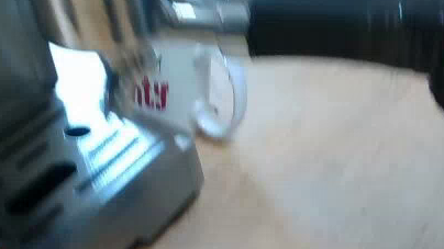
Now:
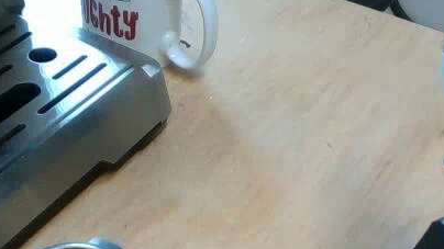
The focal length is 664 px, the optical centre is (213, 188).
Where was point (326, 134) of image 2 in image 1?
[360, 198]
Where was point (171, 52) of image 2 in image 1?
[202, 120]
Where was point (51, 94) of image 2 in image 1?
[87, 171]
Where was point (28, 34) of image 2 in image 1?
[62, 109]
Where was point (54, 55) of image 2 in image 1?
[89, 130]
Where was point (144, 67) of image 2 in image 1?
[176, 137]
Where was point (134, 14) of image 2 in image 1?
[164, 84]
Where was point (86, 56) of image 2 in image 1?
[120, 129]
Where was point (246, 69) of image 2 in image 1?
[275, 133]
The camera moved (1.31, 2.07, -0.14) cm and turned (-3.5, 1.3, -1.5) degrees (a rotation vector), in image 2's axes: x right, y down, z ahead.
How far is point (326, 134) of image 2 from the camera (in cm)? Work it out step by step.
Match in image 1: (360, 198)
Lens distortion: small
Corrected for the turn = (360, 198) rotated by (3.5, -1.3, 1.5) degrees = (345, 161)
Parallax in y = 161 − 134 = 27 px
Pixels from centre = 161 − 188 = -27 px
Depth = (focal length × move down − pixels from centre × move ahead) / parallax = (664 × 2.07 − (-27) × (-0.14)) / 27 = (1374.48 − 3.78) / 27 = 1370.7 / 27 = 50.8 cm
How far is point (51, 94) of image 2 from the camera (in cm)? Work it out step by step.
Match in image 1: (87, 171)
Lens distortion: small
Corrected for the turn = (87, 171) rotated by (3.5, -1.3, 1.5) degrees = (72, 127)
Parallax in y = 127 − 94 = 33 px
Pixels from centre = 127 − 188 = -61 px
Depth = (focal length × move down − pixels from centre × move ahead) / parallax = (664 × 2.07 − (-61) × (-0.14)) / 33 = (1374.48 − 8.54) / 33 = 1365.94 / 33 = 41.4 cm
